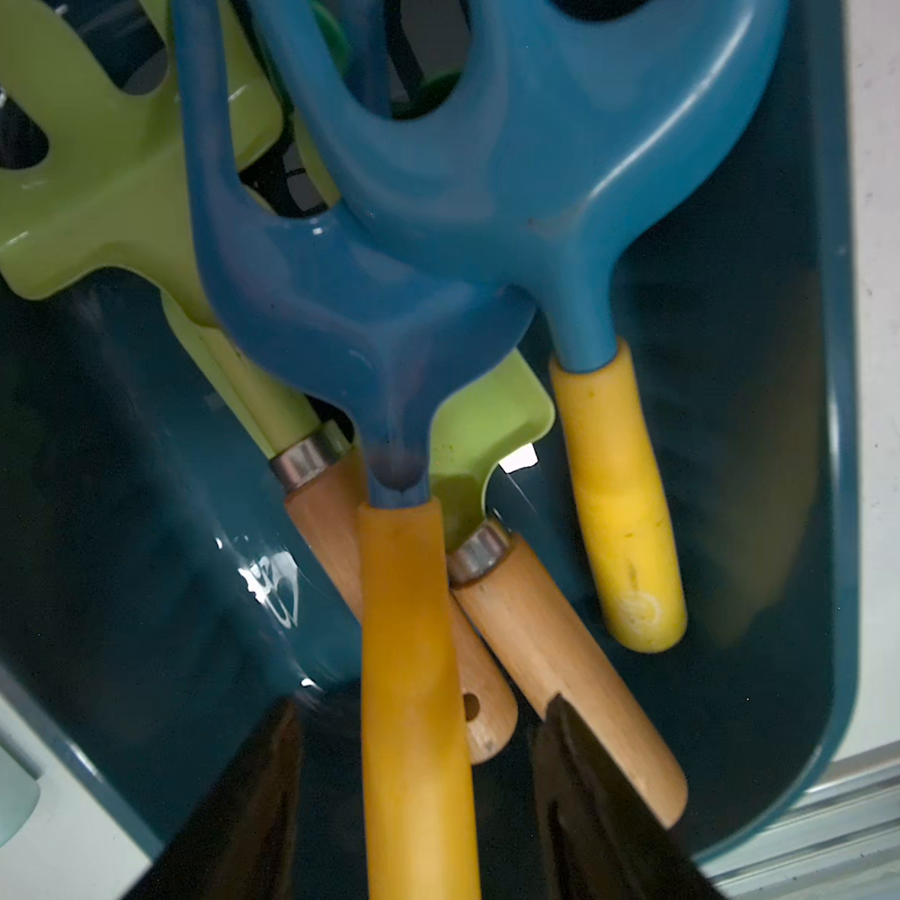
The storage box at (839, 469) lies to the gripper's right.
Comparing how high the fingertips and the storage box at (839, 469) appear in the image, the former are lower.
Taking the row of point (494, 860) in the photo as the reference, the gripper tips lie above it.
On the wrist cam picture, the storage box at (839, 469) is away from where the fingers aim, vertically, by 4 centimetres up.
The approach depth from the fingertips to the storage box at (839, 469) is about 2 centimetres.
